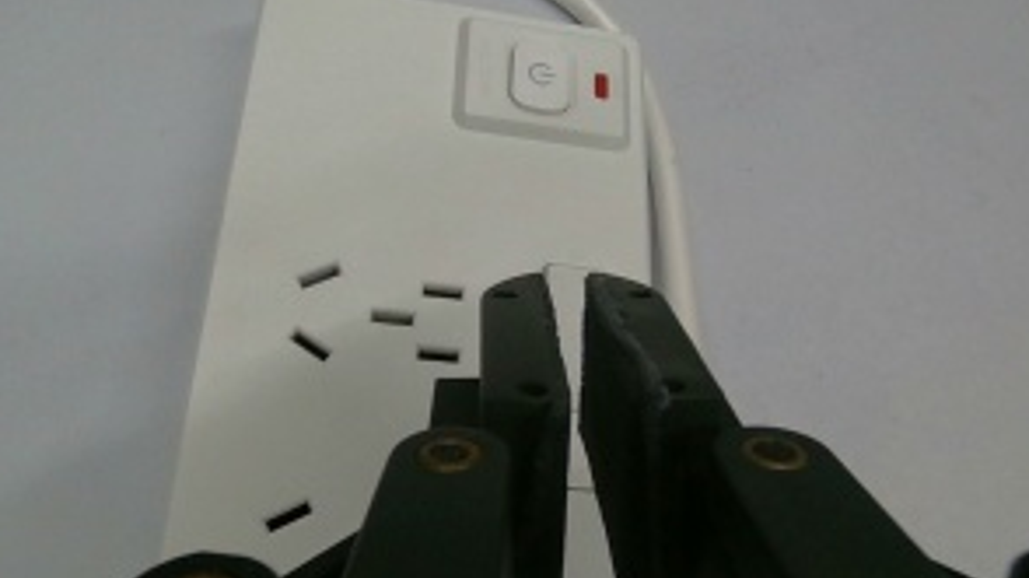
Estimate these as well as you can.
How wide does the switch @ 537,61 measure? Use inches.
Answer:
0.5 inches
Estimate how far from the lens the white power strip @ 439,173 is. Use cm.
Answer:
15.4 centimetres
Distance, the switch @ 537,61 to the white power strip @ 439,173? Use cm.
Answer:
3.5 centimetres
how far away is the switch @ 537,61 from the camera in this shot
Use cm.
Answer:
16.4 centimetres
